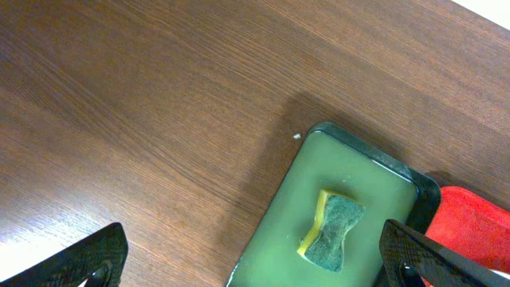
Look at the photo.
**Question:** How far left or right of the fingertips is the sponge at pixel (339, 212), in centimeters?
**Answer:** Right by 10.7 centimeters

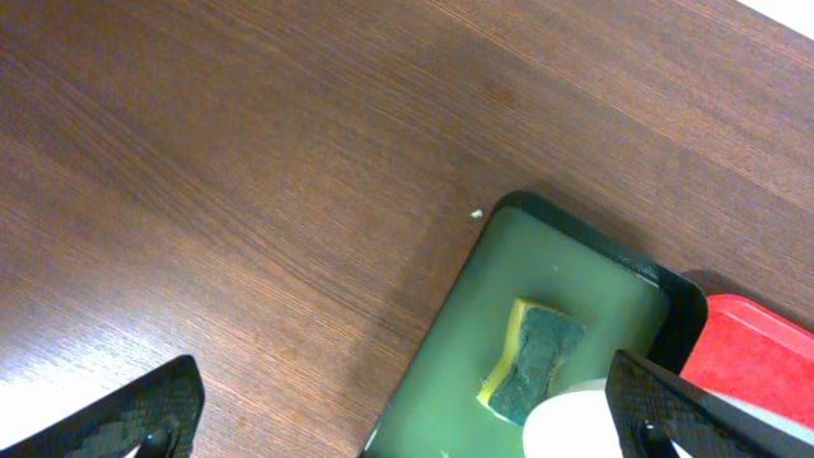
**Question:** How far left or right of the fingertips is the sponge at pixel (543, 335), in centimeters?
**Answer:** Right by 10.8 centimeters

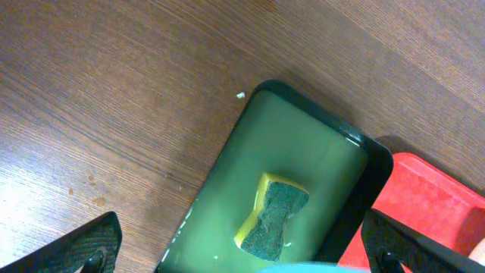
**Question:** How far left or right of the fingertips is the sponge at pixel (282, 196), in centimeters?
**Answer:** Right by 4.5 centimeters

